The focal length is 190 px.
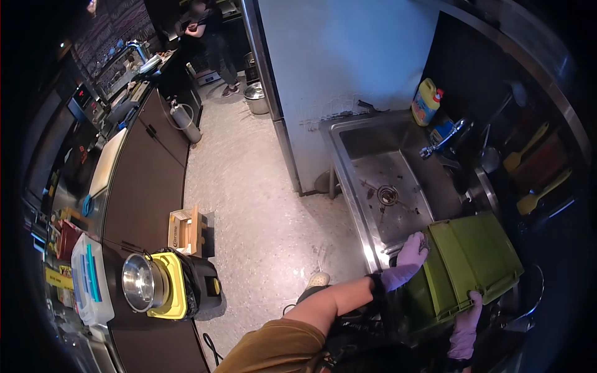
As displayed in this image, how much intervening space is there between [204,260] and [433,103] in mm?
1686

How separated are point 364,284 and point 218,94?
9.182ft

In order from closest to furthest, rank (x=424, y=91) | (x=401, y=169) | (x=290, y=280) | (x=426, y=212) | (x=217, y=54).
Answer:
(x=424, y=91)
(x=426, y=212)
(x=401, y=169)
(x=290, y=280)
(x=217, y=54)

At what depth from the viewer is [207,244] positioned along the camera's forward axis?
4.215ft

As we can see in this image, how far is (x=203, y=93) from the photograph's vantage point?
2235 millimetres

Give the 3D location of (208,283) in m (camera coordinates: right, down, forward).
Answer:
(-0.737, 0.654, 1.099)

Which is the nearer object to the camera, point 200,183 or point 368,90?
point 368,90

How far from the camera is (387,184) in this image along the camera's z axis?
0.945m

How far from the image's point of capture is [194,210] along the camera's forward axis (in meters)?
1.160

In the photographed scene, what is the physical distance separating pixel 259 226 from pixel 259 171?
0.489 metres

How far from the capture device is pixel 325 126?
80.3cm

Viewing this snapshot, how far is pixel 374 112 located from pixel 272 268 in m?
1.178

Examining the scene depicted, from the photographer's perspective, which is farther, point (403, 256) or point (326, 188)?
point (326, 188)

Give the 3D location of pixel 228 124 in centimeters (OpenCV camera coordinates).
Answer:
(-94.7, -75.5, 191.1)

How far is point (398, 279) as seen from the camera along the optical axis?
15.15 inches

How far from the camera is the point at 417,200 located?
35.07 inches

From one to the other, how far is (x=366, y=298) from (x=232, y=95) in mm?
2420

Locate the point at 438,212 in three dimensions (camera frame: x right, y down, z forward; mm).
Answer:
(630, 106, 800)

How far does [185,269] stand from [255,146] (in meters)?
1.240

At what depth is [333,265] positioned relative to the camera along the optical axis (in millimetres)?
1261

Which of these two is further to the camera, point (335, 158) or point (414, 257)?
point (335, 158)

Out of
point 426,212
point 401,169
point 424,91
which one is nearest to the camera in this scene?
point 424,91

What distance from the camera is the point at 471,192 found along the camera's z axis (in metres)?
0.610
